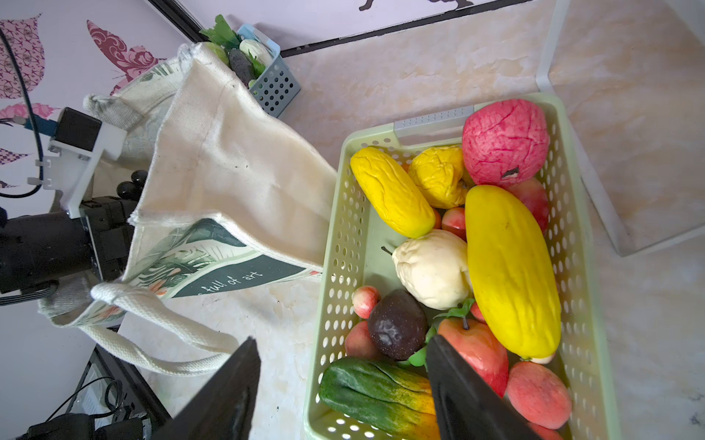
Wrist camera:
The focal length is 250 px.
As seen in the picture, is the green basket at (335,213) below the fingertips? Nope.
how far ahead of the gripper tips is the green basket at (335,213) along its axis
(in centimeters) 18.3 cm.
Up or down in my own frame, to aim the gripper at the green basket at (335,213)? Down.
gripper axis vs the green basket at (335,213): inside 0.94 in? Nope.
